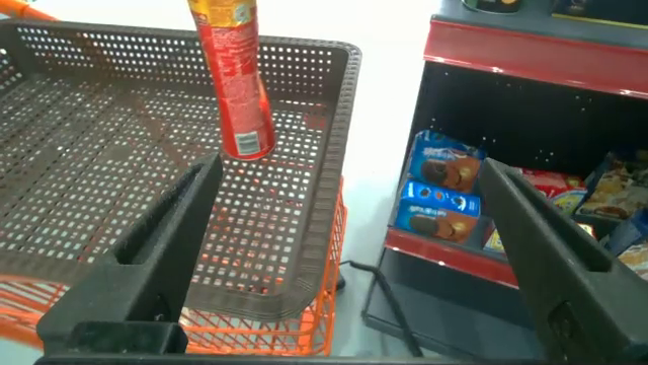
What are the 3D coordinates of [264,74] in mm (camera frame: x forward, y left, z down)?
(465, 83, -158)

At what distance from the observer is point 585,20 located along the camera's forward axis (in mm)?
342

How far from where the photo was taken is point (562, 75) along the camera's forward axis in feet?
1.115

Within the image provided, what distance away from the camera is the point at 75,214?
14.25 inches

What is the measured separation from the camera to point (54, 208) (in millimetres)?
367

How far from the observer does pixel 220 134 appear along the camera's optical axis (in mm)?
434

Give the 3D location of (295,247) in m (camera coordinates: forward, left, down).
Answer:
(0.330, 0.028, 0.061)

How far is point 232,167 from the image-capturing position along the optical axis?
0.392m

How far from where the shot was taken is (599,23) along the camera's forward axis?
339mm

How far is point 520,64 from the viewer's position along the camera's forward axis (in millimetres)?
344

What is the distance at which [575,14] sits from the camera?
346 millimetres

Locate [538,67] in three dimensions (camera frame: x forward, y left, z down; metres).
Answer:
(0.342, -0.224, -0.125)
